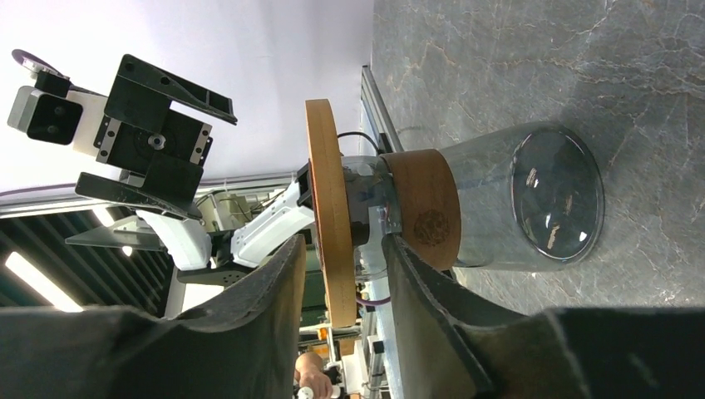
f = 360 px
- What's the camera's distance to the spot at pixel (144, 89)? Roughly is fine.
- about 35cm
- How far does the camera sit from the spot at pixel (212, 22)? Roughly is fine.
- about 65cm
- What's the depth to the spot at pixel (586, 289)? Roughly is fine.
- about 20cm
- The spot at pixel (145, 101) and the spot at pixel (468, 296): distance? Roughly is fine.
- about 37cm
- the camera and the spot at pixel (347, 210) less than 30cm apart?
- yes
